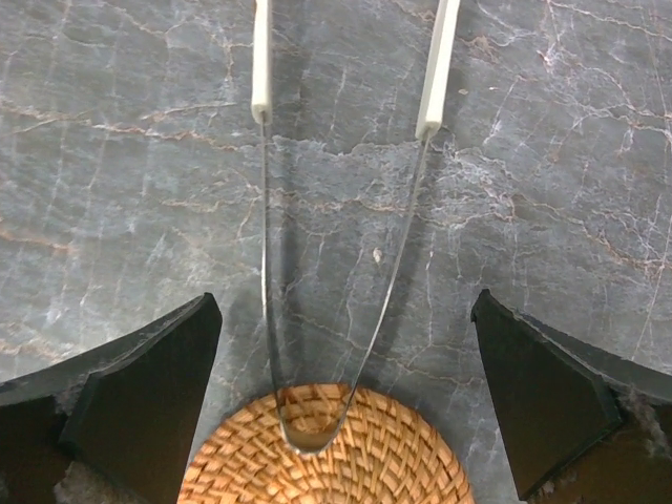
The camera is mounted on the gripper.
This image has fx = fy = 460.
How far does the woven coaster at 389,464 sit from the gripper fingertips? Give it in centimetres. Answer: 5.9 cm
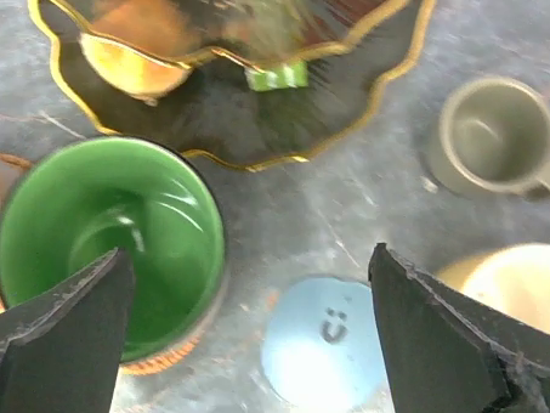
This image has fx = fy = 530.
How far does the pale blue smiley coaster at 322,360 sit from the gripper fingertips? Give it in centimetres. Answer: 20.3 cm
